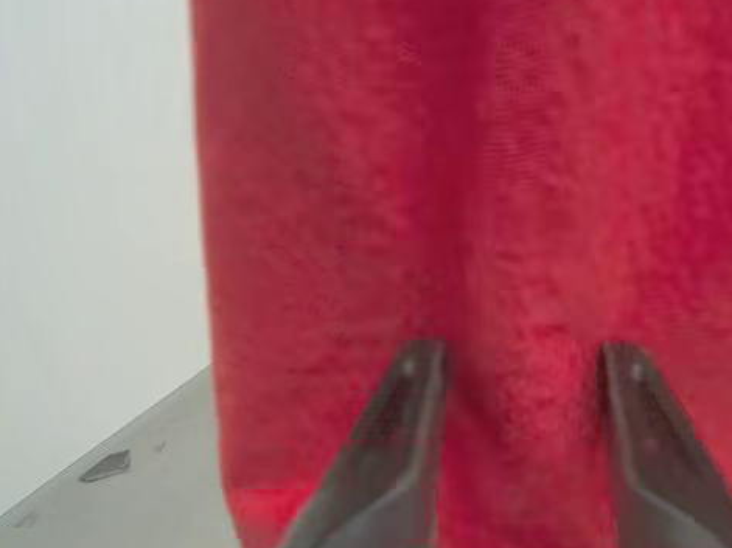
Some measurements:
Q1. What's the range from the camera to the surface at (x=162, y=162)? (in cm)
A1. 81 cm

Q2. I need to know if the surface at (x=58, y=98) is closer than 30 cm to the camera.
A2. no

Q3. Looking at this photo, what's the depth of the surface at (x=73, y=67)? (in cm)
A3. 73 cm

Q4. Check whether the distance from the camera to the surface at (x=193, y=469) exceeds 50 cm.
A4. yes

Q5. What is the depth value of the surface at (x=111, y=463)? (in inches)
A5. 37 in

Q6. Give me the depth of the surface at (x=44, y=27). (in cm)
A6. 71 cm

